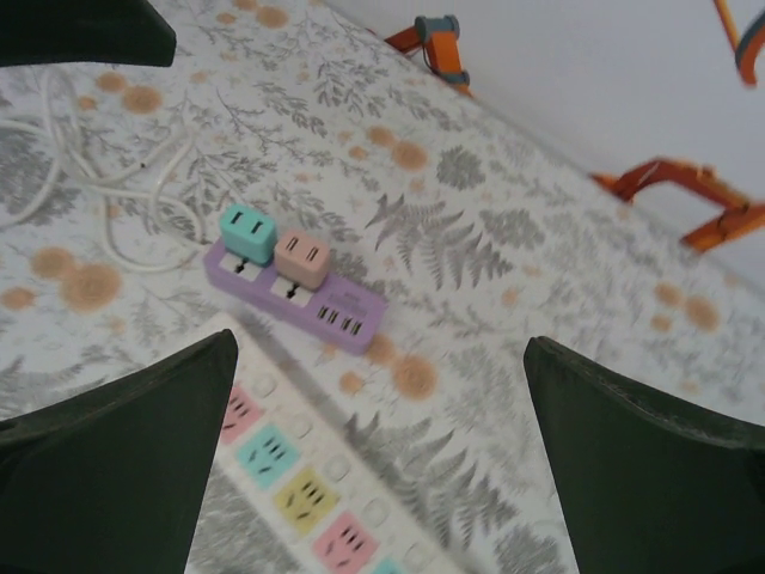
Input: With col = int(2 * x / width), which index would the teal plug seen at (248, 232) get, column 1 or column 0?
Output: Column 0
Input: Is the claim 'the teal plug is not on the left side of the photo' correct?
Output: No
